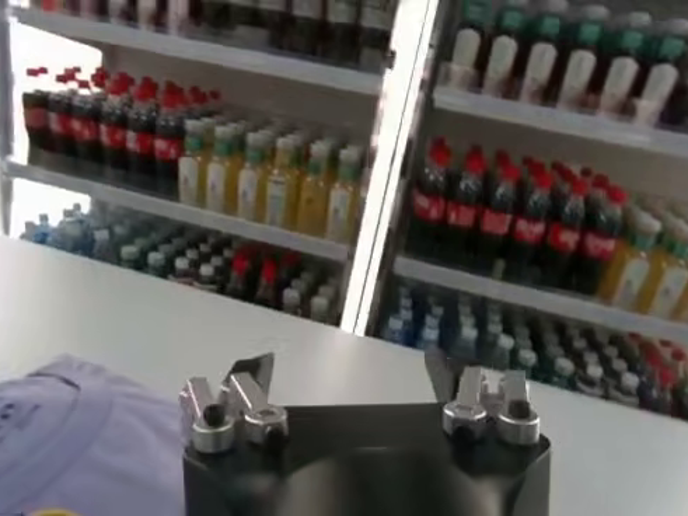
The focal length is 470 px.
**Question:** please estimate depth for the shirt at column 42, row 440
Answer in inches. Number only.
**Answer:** 11.2

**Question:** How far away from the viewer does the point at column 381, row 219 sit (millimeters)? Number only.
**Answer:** 901

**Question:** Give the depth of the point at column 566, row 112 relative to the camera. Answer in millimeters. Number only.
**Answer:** 904

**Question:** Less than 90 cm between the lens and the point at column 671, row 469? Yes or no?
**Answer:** yes

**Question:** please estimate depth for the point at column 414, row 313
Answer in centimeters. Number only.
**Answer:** 118.6

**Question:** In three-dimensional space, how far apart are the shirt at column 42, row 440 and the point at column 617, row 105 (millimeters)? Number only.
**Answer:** 1048

